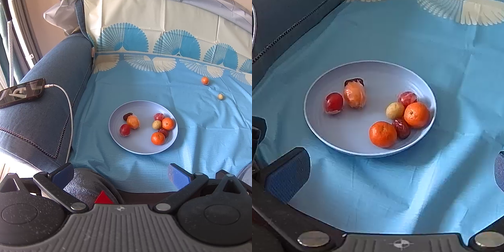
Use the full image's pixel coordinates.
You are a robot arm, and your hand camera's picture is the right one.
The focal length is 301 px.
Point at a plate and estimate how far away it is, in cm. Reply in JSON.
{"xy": [325, 130], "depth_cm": 41.6}
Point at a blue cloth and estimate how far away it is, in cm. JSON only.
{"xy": [485, 70], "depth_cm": 55.8}
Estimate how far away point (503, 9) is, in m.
0.726
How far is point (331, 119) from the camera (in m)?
0.437
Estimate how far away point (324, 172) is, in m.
0.368
